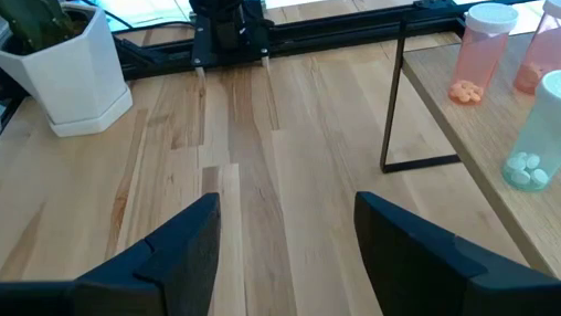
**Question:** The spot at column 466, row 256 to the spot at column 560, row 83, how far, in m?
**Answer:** I'd say 0.143 m.

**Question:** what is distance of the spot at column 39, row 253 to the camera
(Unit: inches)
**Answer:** Roughly 14.4 in from the viewpoint.

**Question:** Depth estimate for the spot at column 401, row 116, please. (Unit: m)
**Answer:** The spot at column 401, row 116 sits about 0.465 m away.

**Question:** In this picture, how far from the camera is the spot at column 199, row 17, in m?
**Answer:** 0.659 m, roughly.

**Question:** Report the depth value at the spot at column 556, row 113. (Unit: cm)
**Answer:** It's about 16.4 cm away.

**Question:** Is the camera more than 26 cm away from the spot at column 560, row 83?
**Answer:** no

